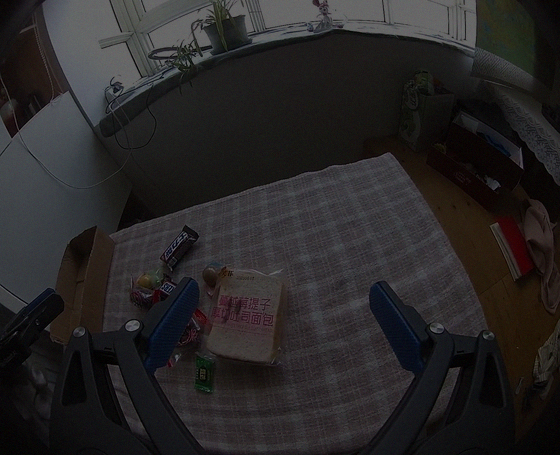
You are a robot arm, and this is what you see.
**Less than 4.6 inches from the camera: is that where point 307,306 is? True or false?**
false

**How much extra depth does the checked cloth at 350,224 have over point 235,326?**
3.4 inches

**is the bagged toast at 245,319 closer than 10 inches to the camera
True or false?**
true

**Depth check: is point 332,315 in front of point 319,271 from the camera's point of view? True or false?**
true

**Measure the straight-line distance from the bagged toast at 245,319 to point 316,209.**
7.4 inches

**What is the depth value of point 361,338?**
8.0 inches

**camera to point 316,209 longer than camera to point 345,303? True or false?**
true

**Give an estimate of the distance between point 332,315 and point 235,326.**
4.4 inches

